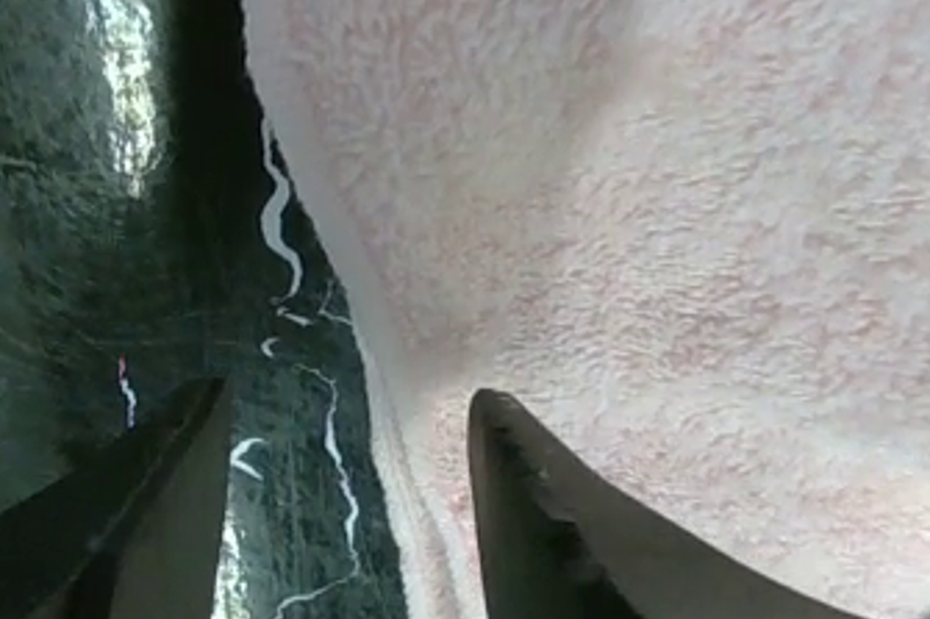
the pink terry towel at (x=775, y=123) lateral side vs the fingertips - Right
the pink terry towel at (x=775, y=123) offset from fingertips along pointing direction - 2.0 cm
